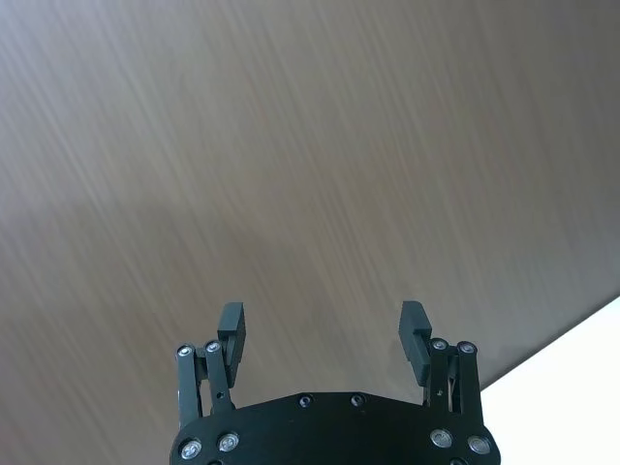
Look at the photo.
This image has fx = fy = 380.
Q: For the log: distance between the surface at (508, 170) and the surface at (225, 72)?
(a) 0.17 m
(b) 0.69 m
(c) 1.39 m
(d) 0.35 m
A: d
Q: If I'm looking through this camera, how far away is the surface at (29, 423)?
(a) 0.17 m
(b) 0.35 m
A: b
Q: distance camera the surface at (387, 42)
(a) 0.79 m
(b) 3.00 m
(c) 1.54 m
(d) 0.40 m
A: d
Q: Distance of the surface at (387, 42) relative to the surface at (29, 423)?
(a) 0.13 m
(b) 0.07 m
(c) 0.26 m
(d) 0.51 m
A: d
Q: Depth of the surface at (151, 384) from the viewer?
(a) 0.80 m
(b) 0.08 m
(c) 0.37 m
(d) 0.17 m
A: c
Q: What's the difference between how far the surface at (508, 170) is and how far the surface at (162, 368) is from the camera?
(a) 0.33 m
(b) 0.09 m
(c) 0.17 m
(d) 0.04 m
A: b
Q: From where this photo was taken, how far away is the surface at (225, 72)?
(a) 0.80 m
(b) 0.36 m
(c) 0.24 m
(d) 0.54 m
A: b
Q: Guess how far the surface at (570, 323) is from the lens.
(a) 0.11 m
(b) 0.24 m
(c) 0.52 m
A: c
